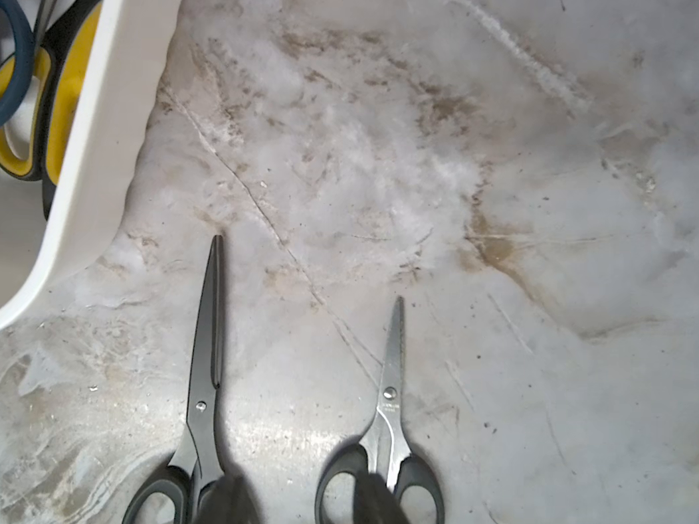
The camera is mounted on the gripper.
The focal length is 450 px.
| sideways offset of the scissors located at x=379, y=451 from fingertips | 3 cm right. |
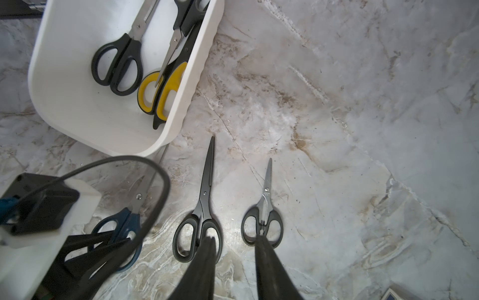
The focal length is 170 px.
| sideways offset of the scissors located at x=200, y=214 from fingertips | 5 cm left. |
